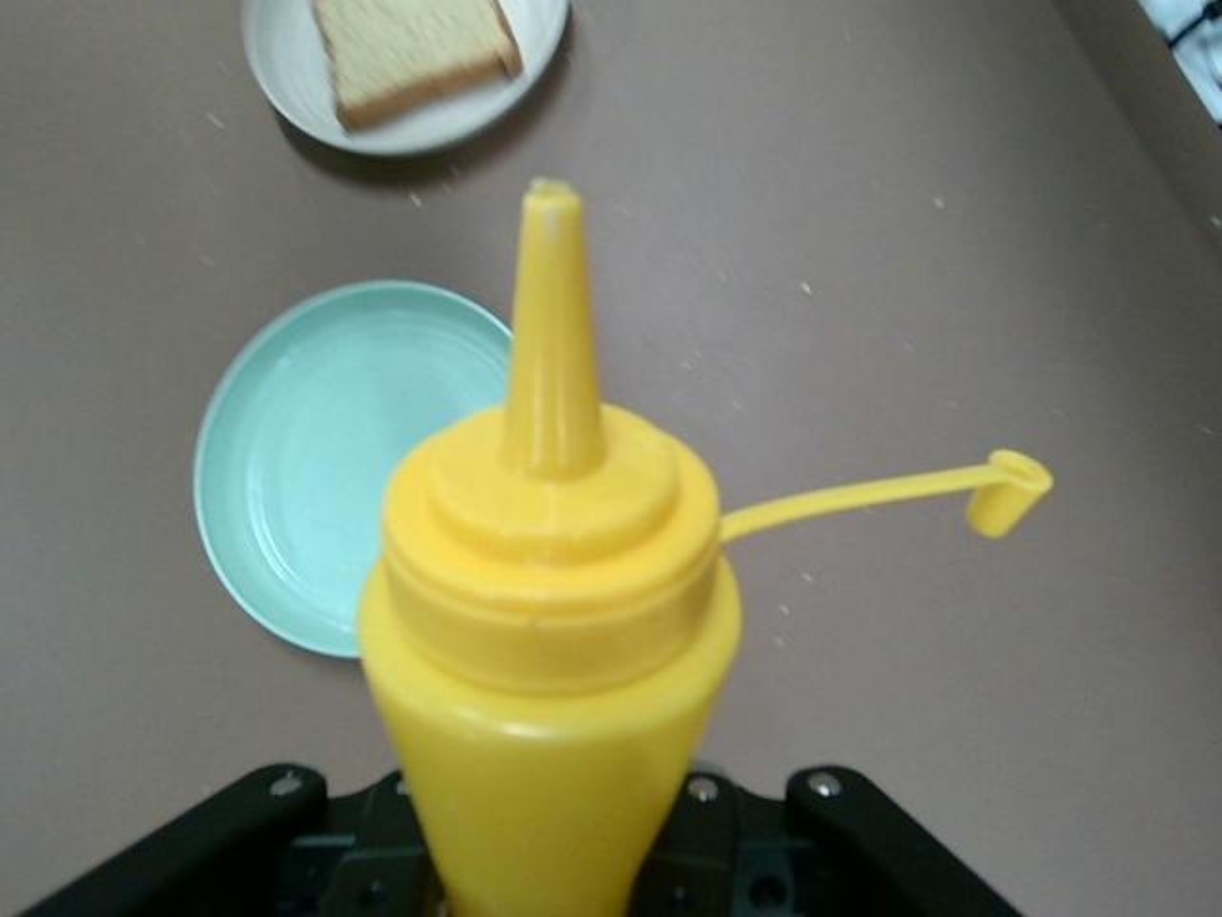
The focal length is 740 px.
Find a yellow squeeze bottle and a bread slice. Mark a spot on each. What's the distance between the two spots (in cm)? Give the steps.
Yellow squeeze bottle: at (548, 621), depth ≈ 7.5 cm
Bread slice: at (401, 52), depth ≈ 43.7 cm
Difference in the image plane ≈ 28.7 cm
Depth difference = 43.7 - 7.5 = 36.2 cm
Distance = √(difference in the image plane² + depth difference²) = √(28.7² + 36.2²) = 46.2 cm
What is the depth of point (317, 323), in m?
0.413
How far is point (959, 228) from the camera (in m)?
0.400
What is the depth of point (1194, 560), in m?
0.353
